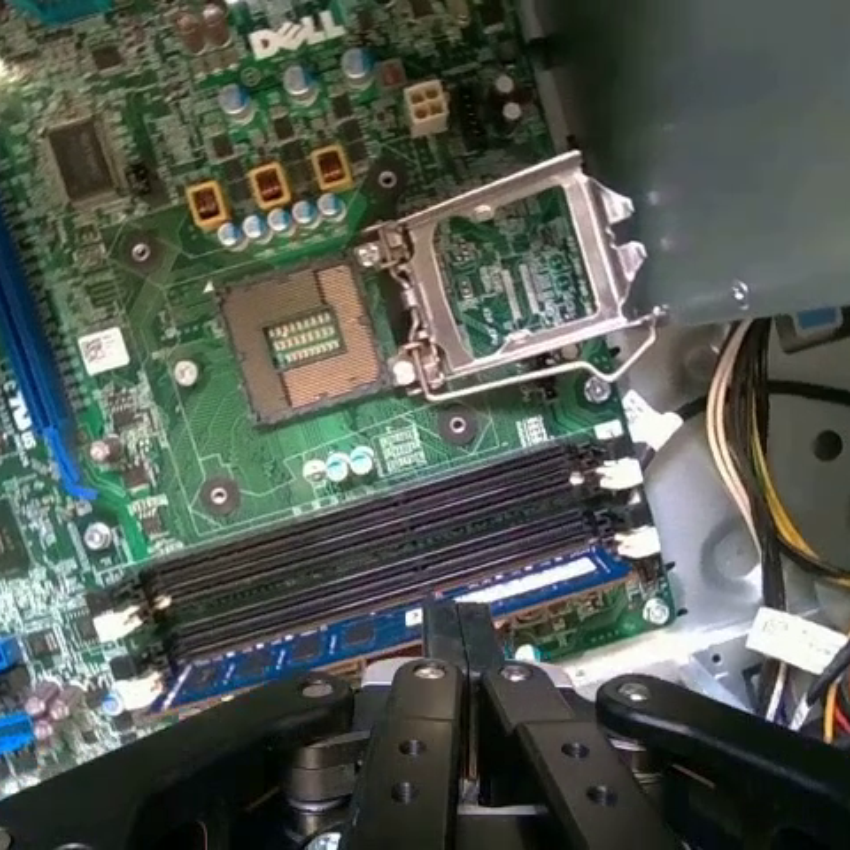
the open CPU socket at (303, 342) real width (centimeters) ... 4
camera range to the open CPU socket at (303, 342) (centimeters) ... 21
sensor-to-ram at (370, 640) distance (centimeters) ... 19
